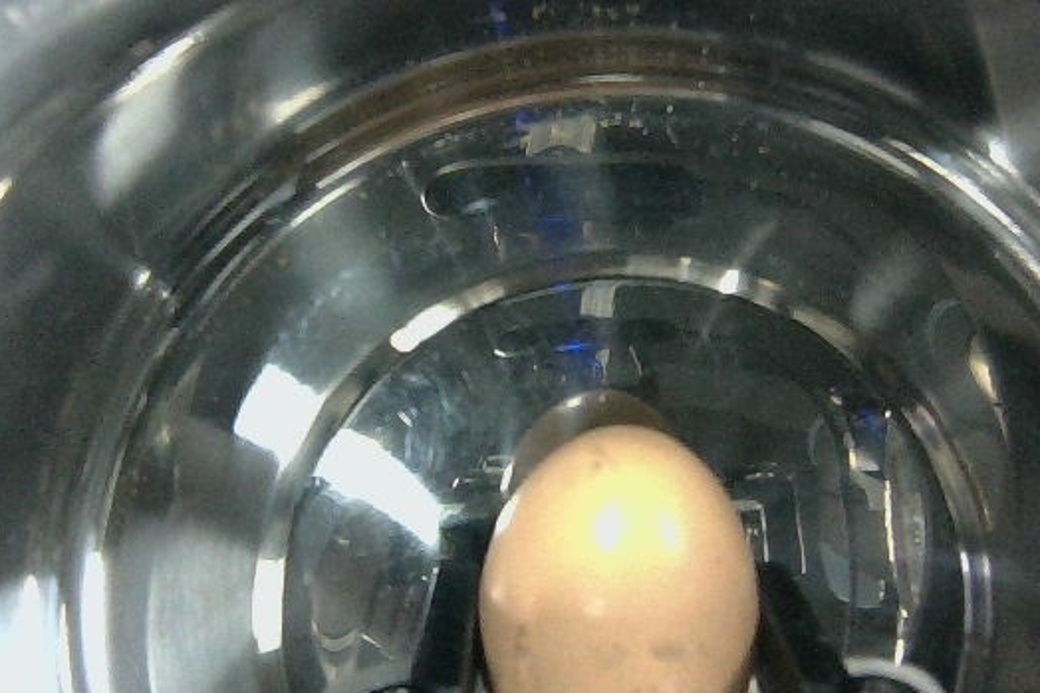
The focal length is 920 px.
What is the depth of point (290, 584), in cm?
17.0
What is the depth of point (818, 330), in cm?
16.6
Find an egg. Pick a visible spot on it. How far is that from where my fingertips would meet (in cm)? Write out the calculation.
Where the fingertips would meet: at (608, 619), depth: about 16.0 cm
Egg: at (618, 584), depth: about 11.9 cm
Ahead = object depth - fingertip depth = 11.9 - 16.0 = -4.1 cm
Right of the fingertips: about -0.2 cm
Down from the fingertips: about -2.0 cm
Distance = sqrt(ahead^2 + right^2 + down^2) = sqrt((-4.1)^2 + (-0.2)^2 + (-2.0)^2) = 4.6 cm
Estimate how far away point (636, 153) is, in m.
0.154
